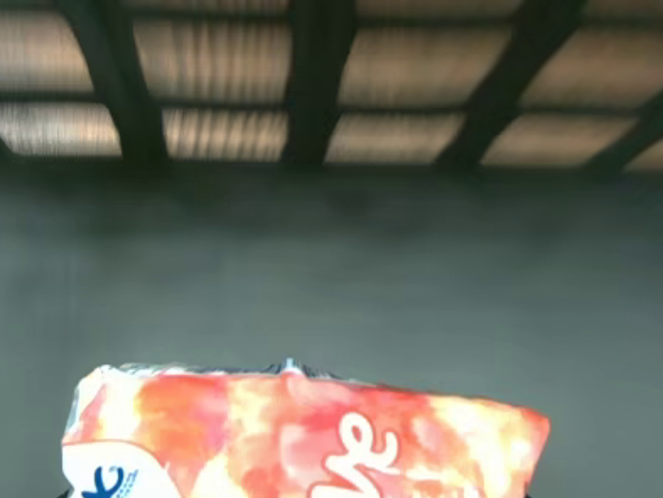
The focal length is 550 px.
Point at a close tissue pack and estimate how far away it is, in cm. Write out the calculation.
Pixel: (285, 487)
Edge pixels: (71, 484), (527, 484)
Size in the image = 527 - 71 = 456 px
True size ≈ 6.6 cm
Distance = focal length · true size / size in the image = 550 · 6.6 / 456 = 8.0 cm
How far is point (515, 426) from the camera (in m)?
0.082
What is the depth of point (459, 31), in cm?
9.6
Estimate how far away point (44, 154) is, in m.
0.132
